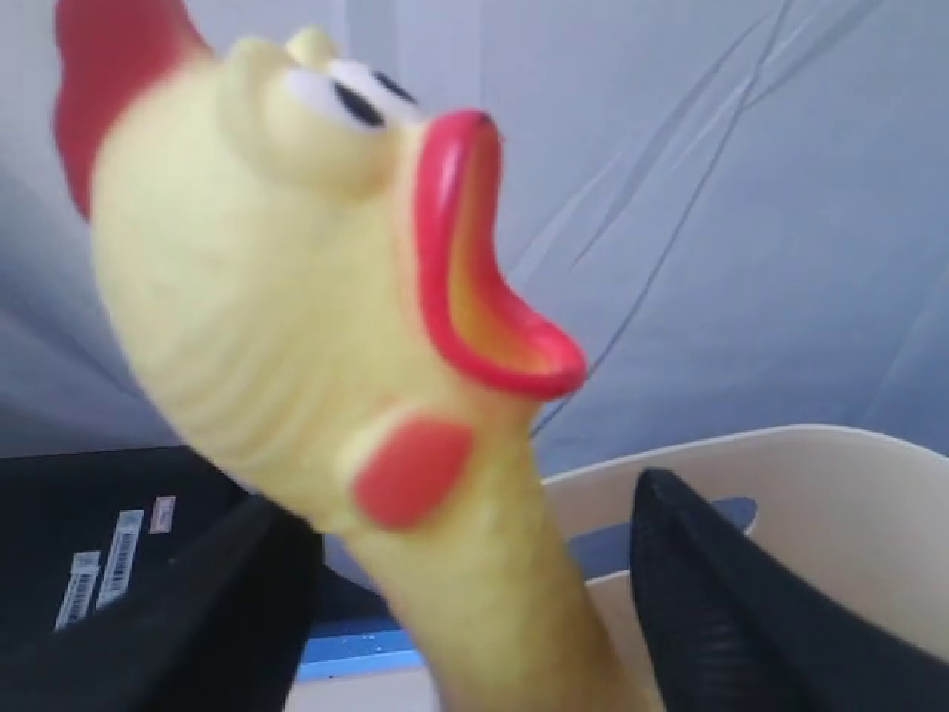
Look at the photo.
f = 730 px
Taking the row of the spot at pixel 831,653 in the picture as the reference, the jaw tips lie above it.
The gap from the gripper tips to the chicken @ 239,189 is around 0.07m.
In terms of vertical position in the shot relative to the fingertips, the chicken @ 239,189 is further up.
